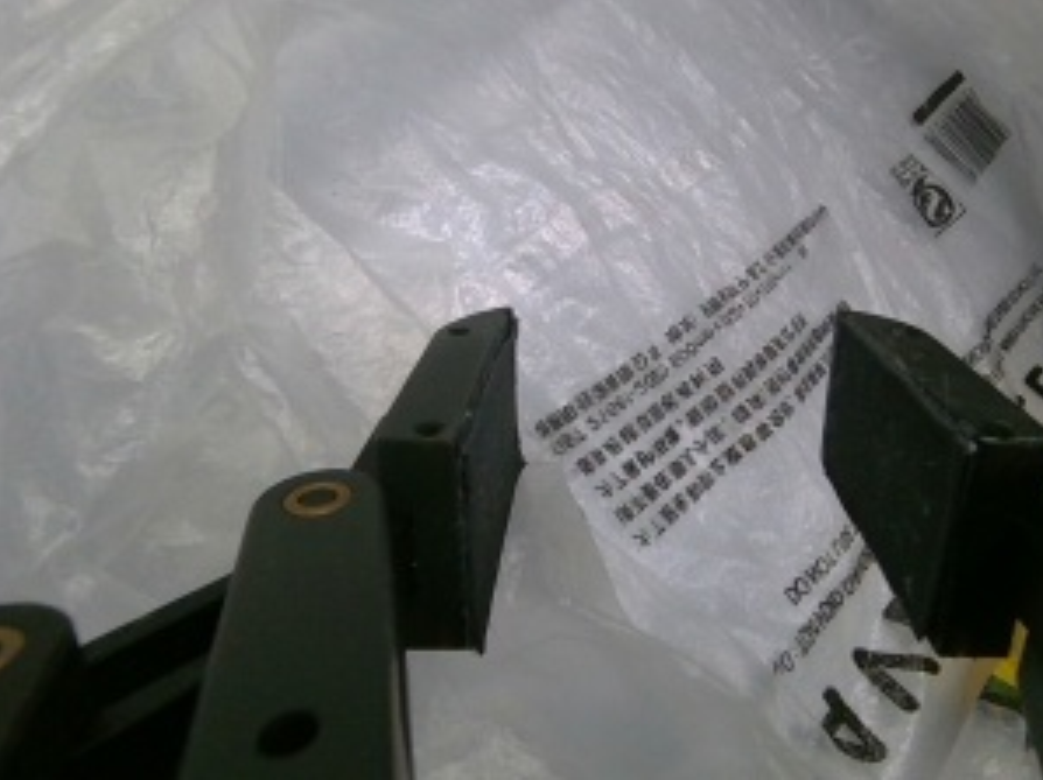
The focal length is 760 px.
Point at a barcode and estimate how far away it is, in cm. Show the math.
Position in the image: (967, 134)
Endpoints: (943, 111), (992, 161)
Size in the image = √((992 − 943)² + (161 − 111)²) = 70 px
Physical size ≈ 2.1 cm
Depth = focal length × physical size ÷ size in the image = 760 × 2.1 ÷ 70 = 22.8 cm
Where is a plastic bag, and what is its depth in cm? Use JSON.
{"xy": [236, 155], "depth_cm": 13.4}
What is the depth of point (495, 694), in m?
0.115
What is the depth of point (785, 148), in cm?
18.9
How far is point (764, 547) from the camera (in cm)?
14.1
